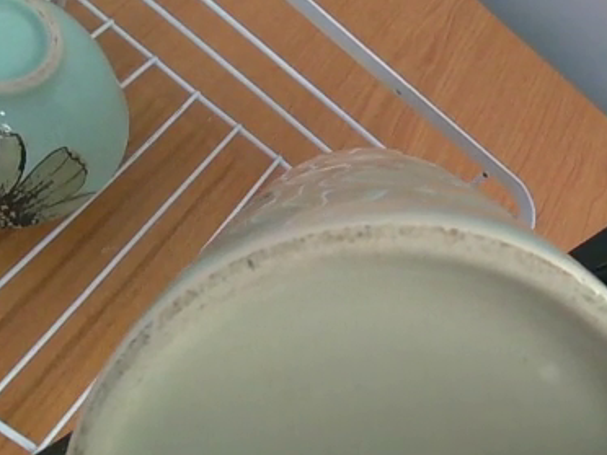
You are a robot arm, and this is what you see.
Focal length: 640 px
[INFO] point 341,261 distance to camera: 68 millimeters
[INFO] closest to lens, point 150,61 or point 57,48: Point 57,48
[INFO] 3D dist point 150,61 to point 341,261: 347 millimeters
[INFO] distance camera to point 17,349: 310 millimeters
[INFO] point 194,121 camera distance: 386 millimeters
[INFO] measured depth of point 287,326: 72 millimeters
[INFO] point 203,357 depth from viewpoint: 71 millimeters
